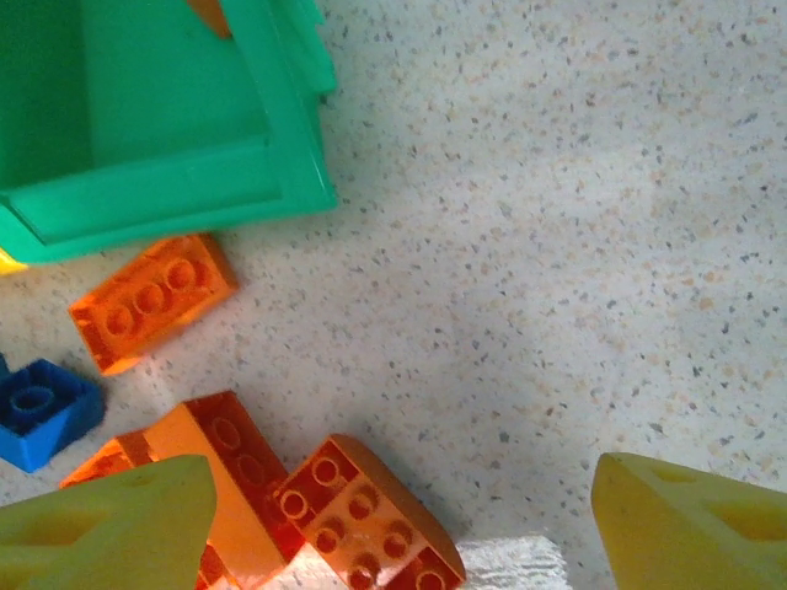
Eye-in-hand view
(1) To slide the orange brick located at (x=181, y=277) toward the centre of the photo, which side of it should I push, right or left?
Solution: Left
(2) If someone named the wrong side of the blue brick located at (x=51, y=406) for the orange brick located at (x=181, y=277) from the camera's view, which side would a correction say: right or left?
Solution: Right
(3) In photo terms, if a rope tied to the blue brick located at (x=51, y=406) is pulled rightwards, does the blue brick located at (x=51, y=406) move toward the centre or away from the centre?
Solution: Toward the centre
(4) With a gradient filter shading the upper part of the frame, which of the blue brick located at (x=51, y=406) or the orange brick located at (x=181, y=277) receives heavier shading?
Solution: The orange brick
